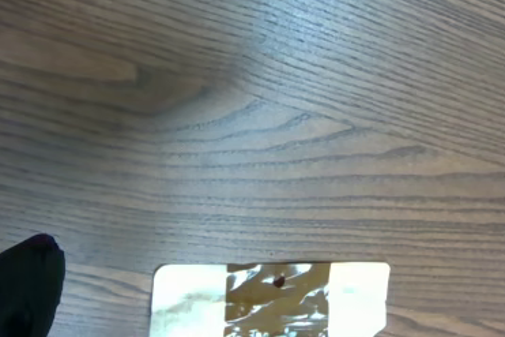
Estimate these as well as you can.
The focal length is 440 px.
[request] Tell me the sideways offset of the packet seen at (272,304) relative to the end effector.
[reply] 0.9 centimeters left, more or less.
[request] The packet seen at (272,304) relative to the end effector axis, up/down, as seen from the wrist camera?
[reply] 17.8 centimeters down in the wrist view.
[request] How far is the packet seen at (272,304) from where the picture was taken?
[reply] 29.5 centimeters or so.
